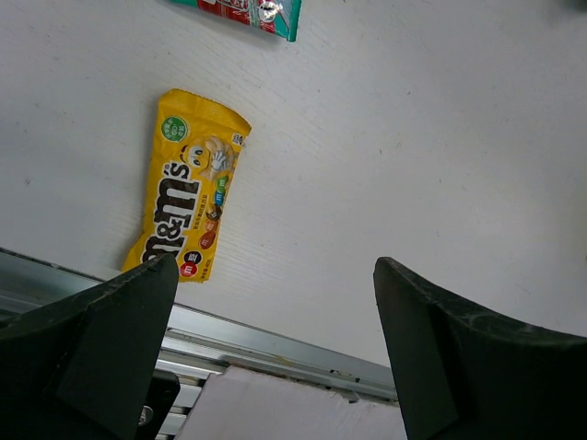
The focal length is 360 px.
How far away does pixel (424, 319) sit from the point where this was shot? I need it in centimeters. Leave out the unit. 9.5
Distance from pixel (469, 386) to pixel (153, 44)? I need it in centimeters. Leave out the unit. 24.7
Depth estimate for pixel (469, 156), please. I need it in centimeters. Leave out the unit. 36.6
